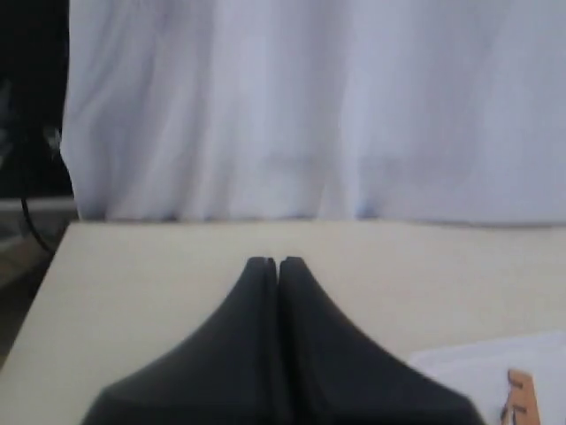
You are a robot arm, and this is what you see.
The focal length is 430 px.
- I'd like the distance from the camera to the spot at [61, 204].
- 761 mm, roughly.
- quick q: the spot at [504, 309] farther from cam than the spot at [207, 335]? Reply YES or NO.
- YES
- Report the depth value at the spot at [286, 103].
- It's roughly 647 mm from the lens.
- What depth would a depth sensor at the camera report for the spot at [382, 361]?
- About 68 mm from the camera.
